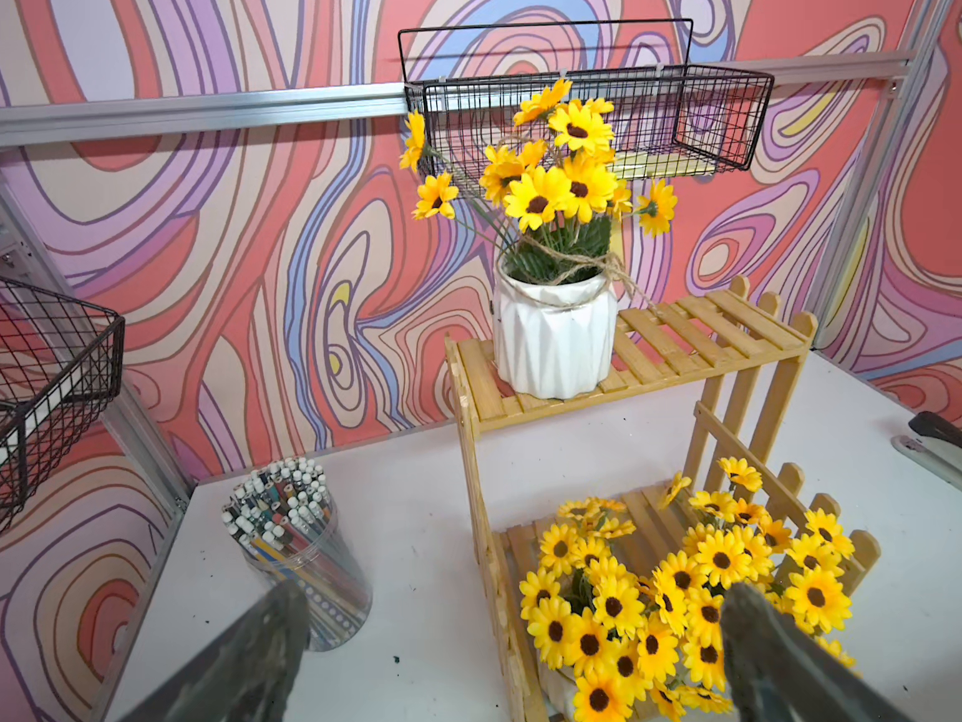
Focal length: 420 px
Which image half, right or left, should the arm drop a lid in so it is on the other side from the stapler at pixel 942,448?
left

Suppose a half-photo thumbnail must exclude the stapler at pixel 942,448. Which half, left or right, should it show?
left

